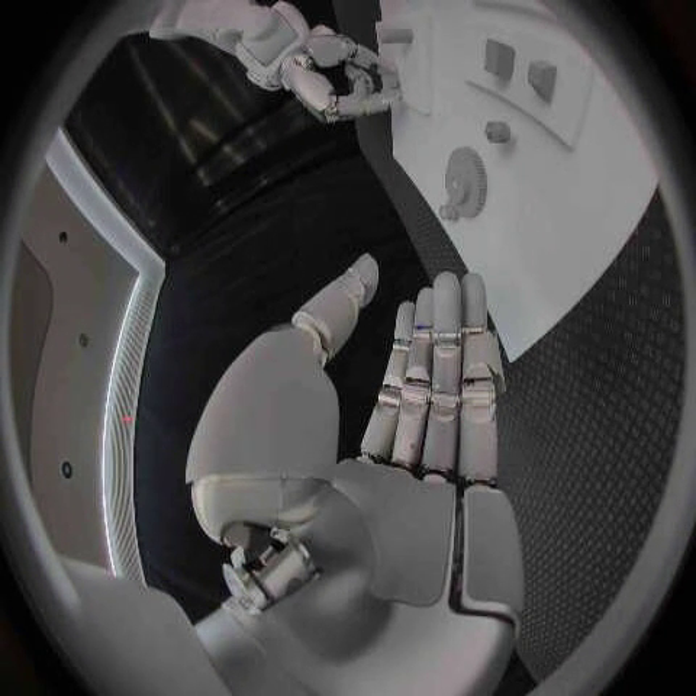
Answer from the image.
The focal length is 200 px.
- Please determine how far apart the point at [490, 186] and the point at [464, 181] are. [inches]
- ~1.1 inches
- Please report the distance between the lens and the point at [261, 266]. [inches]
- ~36.3 inches
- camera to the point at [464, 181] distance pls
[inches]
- ~6.0 inches
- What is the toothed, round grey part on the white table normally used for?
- A toothed wheel like that is normally used to pass turning motion from one part of a machine to another.
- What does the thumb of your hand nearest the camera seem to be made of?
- Hard plastic with metal joints
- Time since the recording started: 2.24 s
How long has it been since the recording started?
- It has been 2.24 s since the recording started.
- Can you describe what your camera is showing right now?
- My open robotic hand is in the foreground, with another robotic hand at the top and a white table holding several small grey parts.
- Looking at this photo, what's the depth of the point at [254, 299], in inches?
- ~35.4 inches
